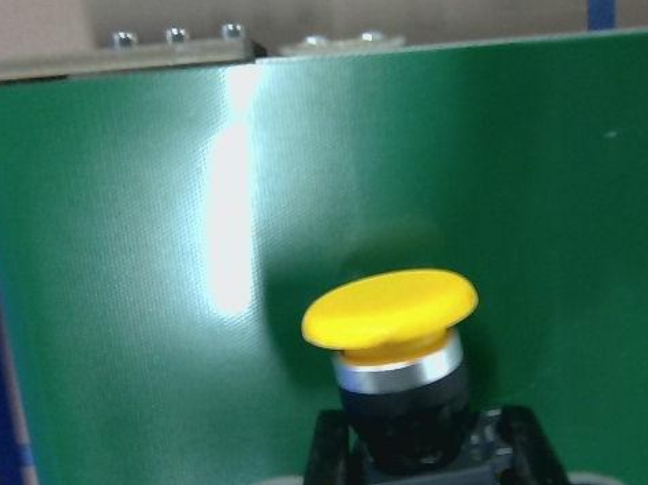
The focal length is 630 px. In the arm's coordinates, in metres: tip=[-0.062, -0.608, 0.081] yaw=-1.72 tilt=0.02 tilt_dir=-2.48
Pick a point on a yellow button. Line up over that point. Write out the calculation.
Yellow button: pixel (391, 317)
Going straight down, the gripper lands at: (434, 445)
Gap right in the picture: about -0.011 m
Gap up in the picture: about 0.037 m
Picture right, in the arm's axes = (cos(yaw), sin(yaw)) = (cos(-1.72), sin(-1.72)) = (-0.149, -0.989)
Picture up, in the arm's axes = (-sin(yaw), cos(yaw)) = (0.989, -0.149)
Move = gap right * picture right + gap up * picture up = -0.011 * (-0.149, -0.989) + 0.037 * (0.989, -0.149) = (0.038, 0.005) m
Goal = tip + move = (-0.062, -0.608) + (0.038, 0.005) = (-0.024, -0.603) m
Distance to move = sqrt(0.038^2 + 0.005^2) = 0.038 m
Lined up to begin with (within 0.02 m)? 0.038 >= 0.02, so no
